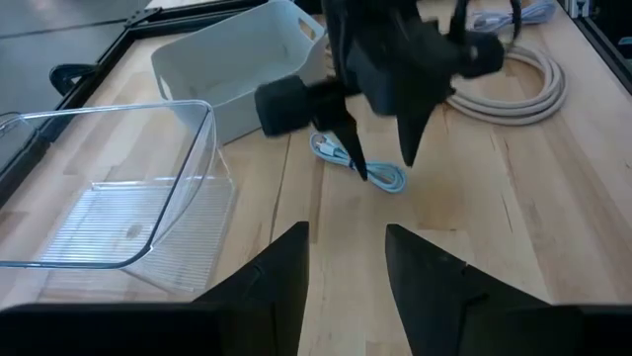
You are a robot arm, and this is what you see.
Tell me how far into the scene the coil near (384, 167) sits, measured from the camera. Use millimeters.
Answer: 311 mm
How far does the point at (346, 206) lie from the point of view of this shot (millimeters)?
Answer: 313 mm
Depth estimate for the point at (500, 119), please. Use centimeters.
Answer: 33.8 cm
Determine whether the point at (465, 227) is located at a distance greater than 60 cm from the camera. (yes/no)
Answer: no
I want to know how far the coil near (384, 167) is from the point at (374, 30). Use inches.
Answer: 5.4 in
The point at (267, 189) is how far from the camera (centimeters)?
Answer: 34.2 cm
